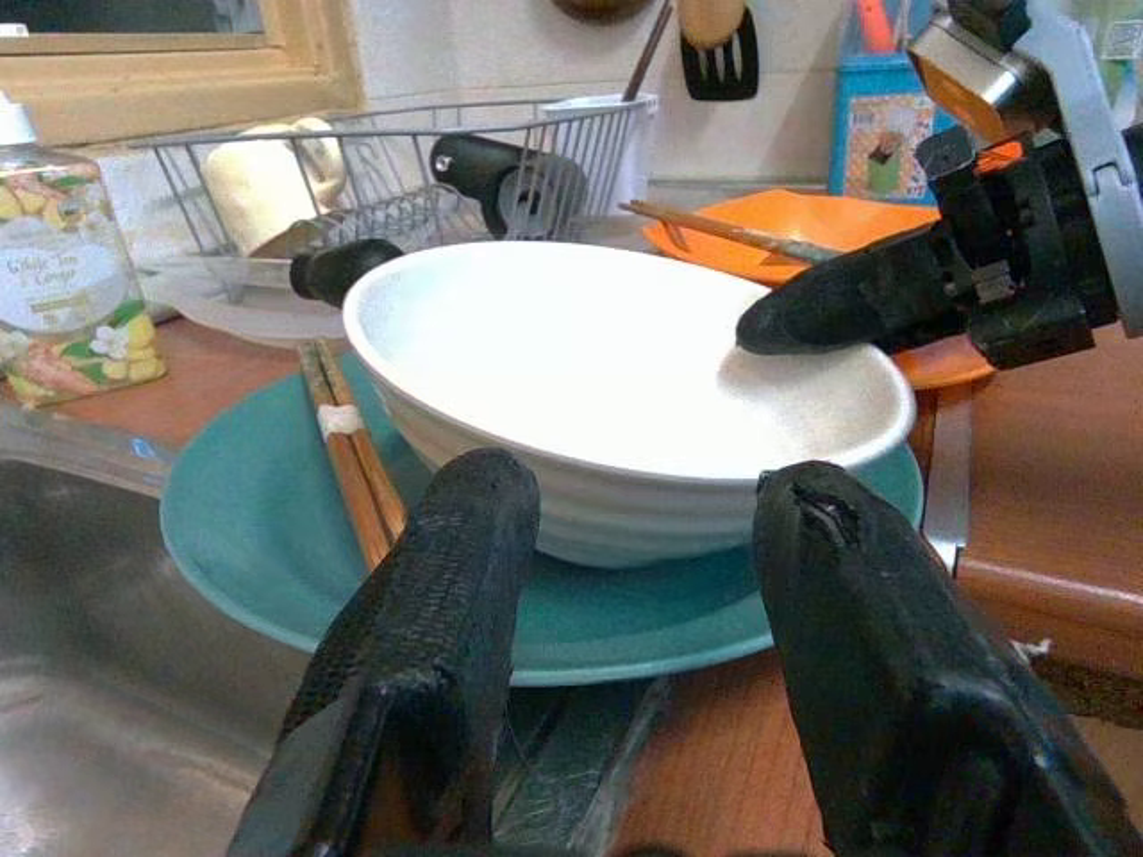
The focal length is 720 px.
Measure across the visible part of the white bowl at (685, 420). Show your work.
Physical size ≈ 13.5 cm
Opposite edges: (370, 368), (881, 453)
Apparent size = √((881 - 370)² + (453 - 368)²) = 518 px
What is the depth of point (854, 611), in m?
0.068
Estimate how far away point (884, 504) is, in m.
0.083
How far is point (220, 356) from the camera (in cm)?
45.1
